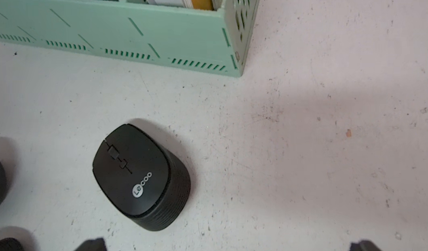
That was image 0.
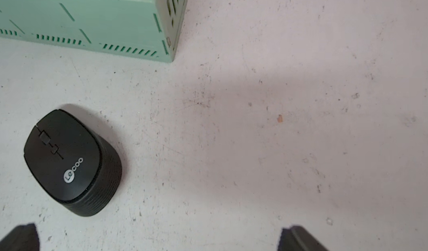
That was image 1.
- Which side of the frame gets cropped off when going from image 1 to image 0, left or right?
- right
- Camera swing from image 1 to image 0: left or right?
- left
